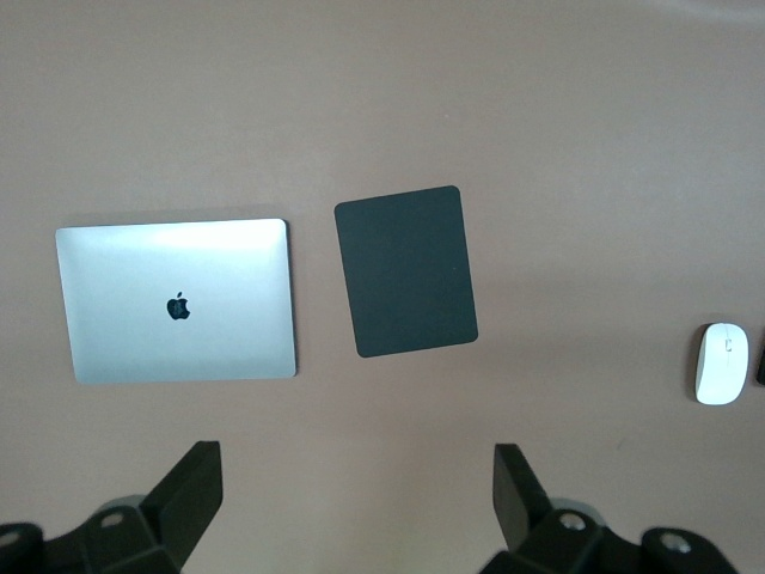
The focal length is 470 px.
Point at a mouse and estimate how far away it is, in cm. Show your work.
Position in the image: (723, 353)
Endpoints: (717, 404), (728, 322)
Size in the image = √((728 - 717)² + (404 - 322)²) = 83 px
Physical size ≈ 11.2 cm
Distance from the camera = focal length · physical size / size in the image = 470 · 11.2 / 83 = 63.4 cm
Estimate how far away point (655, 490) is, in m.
0.654
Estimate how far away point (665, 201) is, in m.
0.600
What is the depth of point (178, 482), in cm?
12.2
